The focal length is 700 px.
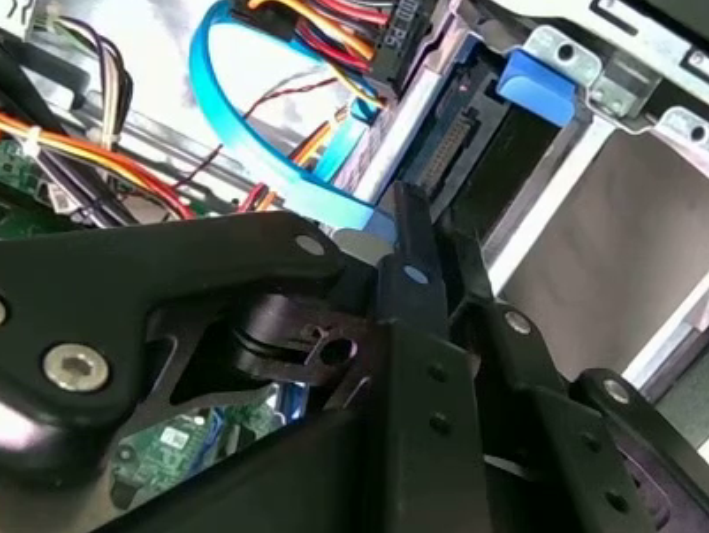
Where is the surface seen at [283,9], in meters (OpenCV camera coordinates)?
(-0.016, -0.058, 0.160)

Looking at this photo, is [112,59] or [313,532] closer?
[313,532]

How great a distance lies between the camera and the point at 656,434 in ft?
0.35

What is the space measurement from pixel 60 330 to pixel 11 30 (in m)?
0.21

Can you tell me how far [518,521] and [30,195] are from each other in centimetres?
29.1

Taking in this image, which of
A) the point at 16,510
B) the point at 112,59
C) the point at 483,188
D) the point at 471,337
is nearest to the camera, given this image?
the point at 16,510

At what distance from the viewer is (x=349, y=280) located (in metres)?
0.12

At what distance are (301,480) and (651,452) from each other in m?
0.06

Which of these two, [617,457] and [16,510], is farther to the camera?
[617,457]

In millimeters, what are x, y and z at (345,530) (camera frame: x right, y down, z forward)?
(-1, 28, 73)

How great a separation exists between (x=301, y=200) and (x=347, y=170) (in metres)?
0.07

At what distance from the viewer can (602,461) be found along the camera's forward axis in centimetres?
8.9

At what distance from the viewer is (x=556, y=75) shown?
5.84 inches

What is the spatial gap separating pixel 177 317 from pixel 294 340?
22mm

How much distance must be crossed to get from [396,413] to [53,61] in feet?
0.89

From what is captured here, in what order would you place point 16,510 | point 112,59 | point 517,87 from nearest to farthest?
point 16,510 → point 517,87 → point 112,59

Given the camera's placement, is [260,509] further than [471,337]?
No

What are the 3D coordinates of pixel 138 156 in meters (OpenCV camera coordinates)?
(-0.098, -0.050, 0.322)

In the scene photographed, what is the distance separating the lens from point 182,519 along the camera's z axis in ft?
0.22

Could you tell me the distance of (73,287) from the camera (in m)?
0.08

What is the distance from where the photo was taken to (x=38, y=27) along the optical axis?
0.26 meters

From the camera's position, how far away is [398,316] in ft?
0.34

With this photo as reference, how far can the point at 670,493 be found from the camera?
101 mm
